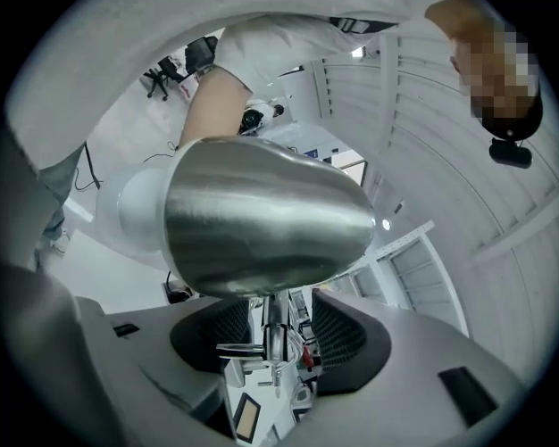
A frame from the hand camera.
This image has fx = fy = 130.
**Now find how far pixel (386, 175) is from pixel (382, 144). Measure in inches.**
roughly 18.6in

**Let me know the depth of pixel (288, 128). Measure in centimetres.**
roughly 271.0cm

